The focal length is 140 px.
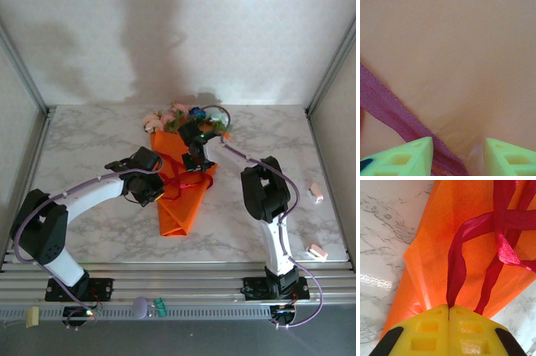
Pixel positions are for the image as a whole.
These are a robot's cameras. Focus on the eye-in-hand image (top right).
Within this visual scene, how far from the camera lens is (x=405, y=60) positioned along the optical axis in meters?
0.097

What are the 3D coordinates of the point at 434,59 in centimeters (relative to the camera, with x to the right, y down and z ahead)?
(-0.9, -1.9, 9.7)

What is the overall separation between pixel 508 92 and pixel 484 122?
0.089 feet

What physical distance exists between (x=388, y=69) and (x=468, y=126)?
6.7 cm

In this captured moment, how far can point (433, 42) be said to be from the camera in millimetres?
95

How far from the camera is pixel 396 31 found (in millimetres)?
94

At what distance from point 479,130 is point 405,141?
5.2 centimetres

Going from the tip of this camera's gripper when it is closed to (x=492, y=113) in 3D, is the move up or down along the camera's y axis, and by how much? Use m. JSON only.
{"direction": "up", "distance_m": 0.019}

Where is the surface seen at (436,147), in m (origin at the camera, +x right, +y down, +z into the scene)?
(-0.008, 0.041, 0.100)

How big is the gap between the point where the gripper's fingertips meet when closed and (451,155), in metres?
0.014

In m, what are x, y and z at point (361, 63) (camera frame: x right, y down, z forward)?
(-0.057, -0.016, 0.098)

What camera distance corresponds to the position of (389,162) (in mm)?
69

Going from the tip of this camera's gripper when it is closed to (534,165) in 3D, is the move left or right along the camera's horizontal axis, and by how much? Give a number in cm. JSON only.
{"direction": "right", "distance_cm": 2.9}

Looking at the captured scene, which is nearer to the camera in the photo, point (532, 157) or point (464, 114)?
point (532, 157)

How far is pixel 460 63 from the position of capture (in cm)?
9.6

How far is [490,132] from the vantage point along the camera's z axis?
0.331 ft

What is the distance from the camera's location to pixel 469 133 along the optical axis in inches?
3.99

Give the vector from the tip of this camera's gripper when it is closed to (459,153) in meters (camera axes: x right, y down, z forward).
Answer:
(0.001, 0.010, 0.010)

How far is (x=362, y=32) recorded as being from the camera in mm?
95

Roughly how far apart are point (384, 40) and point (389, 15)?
0.016 metres

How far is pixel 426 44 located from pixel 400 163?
71mm

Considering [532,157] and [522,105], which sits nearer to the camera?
[532,157]

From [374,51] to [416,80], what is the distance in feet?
0.109

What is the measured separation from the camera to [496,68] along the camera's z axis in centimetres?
9.6
